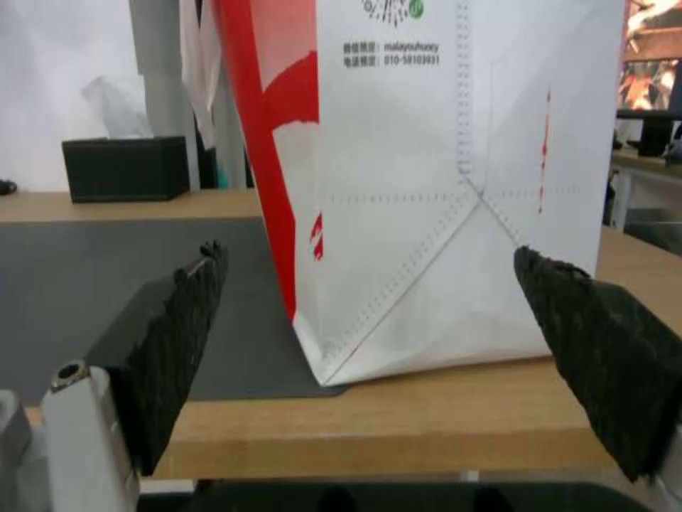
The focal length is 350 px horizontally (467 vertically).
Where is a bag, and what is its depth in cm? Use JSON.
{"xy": [426, 178], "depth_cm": 20.1}
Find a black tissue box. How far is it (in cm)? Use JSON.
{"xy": [125, 167], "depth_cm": 70.2}
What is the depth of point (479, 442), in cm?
19.4
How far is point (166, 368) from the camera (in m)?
0.086
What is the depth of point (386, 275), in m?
0.209
